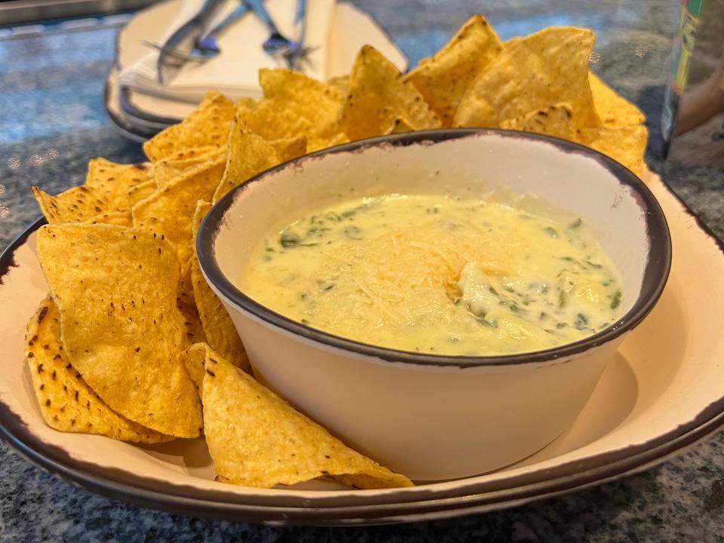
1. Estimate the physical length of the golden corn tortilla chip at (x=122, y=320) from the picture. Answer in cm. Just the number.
7.1
